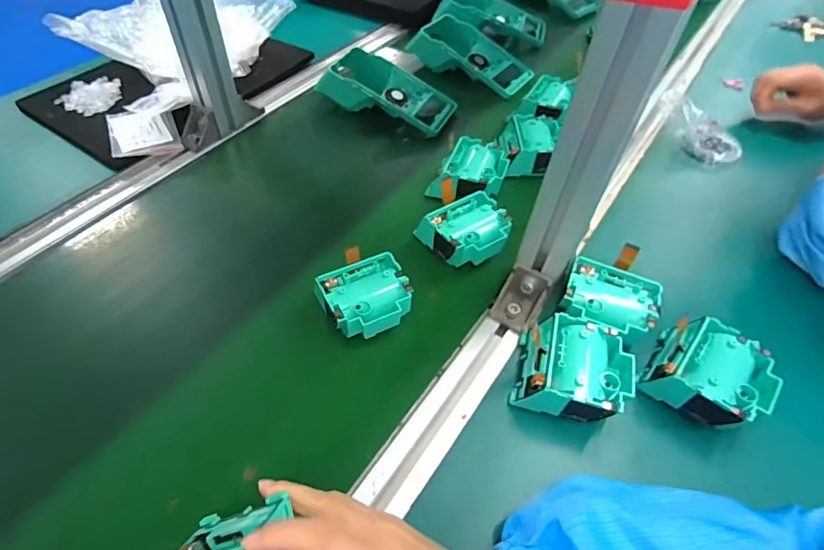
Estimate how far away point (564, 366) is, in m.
0.347
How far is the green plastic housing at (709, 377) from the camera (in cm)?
36.6
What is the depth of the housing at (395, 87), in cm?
63.9
